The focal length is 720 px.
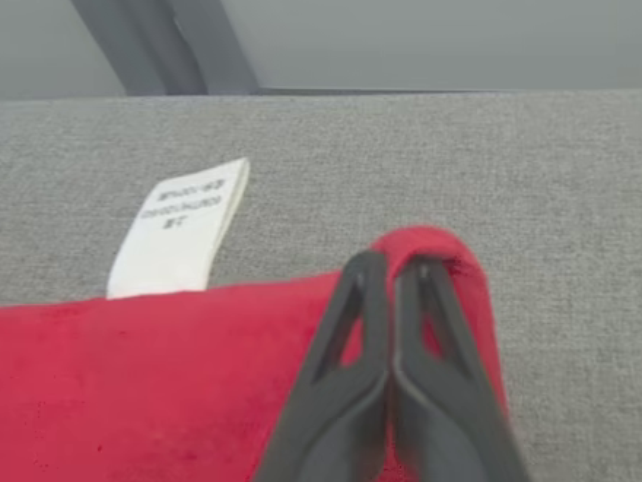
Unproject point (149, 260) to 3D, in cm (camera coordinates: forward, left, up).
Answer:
(24.5, 5.6, -0.6)

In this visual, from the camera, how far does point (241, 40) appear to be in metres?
0.604

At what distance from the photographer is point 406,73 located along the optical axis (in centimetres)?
59.3

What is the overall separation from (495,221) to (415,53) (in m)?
0.385

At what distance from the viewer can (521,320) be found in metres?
0.195

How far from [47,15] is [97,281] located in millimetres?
449

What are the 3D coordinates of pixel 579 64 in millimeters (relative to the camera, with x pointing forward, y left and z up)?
(543, -203, 138)

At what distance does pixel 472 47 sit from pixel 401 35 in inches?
2.21

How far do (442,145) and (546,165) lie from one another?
0.037 m

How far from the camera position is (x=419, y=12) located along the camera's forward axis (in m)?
0.537

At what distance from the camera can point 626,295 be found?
0.192 m

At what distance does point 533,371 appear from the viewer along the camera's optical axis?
0.186 meters

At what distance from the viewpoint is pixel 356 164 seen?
25.1 cm

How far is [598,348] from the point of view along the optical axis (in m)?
0.185

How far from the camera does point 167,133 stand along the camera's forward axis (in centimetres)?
28.8

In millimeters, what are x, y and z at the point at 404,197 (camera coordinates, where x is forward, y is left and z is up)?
(235, -28, 14)
